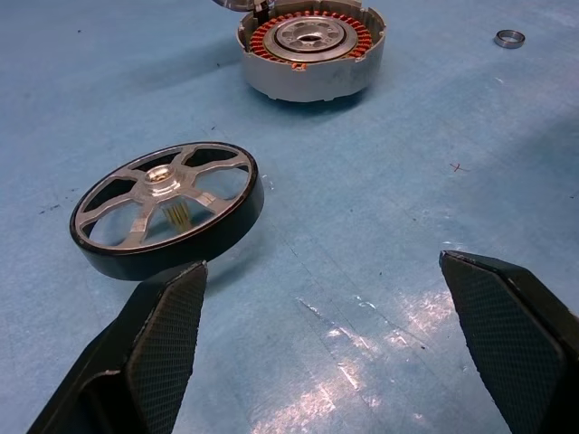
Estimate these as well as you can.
Query: farther from camera: the spot at pixel [114, 84] or the spot at pixel [6, 229]? Return JSON.
Result: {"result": "spot at pixel [114, 84]"}
Query: The spot at pixel [323, 263] is how far from the camera? (in cm) Return JSON.
Result: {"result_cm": 17.7}
Query: Find the real distance, not the image one, between the spot at pixel [6, 229] and the spot at pixel [114, 84]. (in cm) Return JSON.
Result: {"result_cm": 12.7}
Query: Find which of the spot at pixel [447, 17] and the spot at pixel [260, 261] lies farther from the camera. Return JSON.
Result: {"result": "spot at pixel [447, 17]"}
Query: What is the true 3D distance from the spot at pixel [447, 17] to the spot at pixel [260, 261]? (in cm) Return JSON.
Result: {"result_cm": 26.8}
